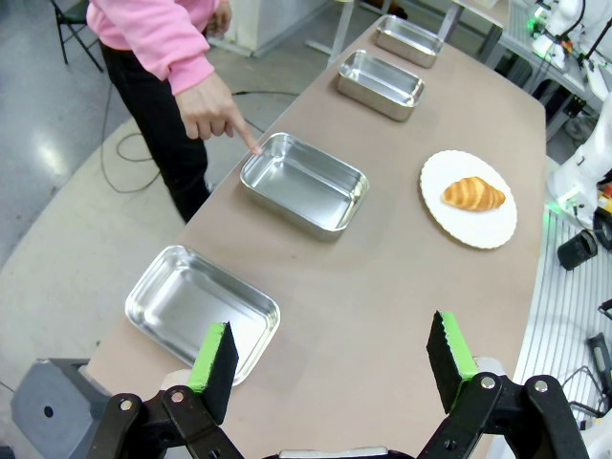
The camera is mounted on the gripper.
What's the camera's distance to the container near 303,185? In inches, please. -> 23.2 inches
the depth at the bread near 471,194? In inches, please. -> 23.3 inches
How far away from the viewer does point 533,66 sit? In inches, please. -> 59.4 inches
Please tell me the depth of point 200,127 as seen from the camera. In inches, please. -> 19.3 inches
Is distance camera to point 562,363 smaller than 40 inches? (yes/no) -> yes
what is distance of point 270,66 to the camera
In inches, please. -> 81.4 inches
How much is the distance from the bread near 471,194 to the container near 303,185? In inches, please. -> 12.3 inches
